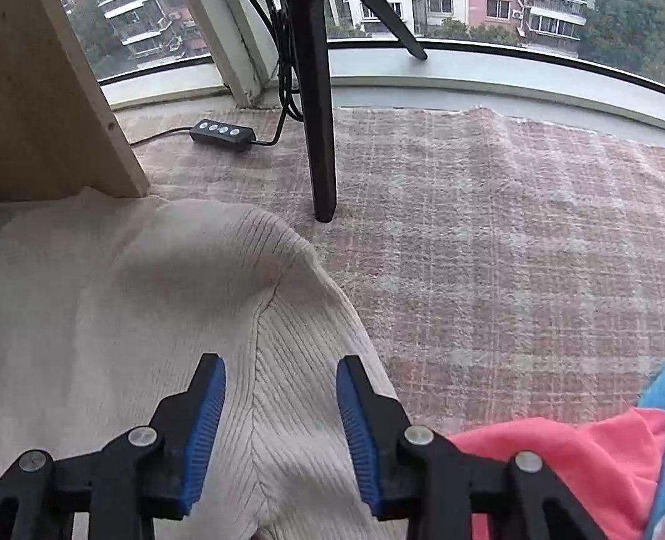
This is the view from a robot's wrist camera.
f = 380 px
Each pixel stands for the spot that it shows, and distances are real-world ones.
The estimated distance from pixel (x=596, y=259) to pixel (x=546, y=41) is 21.1 cm.
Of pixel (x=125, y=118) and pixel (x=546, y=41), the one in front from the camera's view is pixel (x=546, y=41).
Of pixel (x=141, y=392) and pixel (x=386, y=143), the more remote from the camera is pixel (x=386, y=143).
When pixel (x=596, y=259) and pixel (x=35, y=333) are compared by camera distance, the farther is pixel (x=35, y=333).
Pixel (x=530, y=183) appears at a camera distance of 24.1 cm.
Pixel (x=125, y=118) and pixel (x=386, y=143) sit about 28.9 cm from each other.
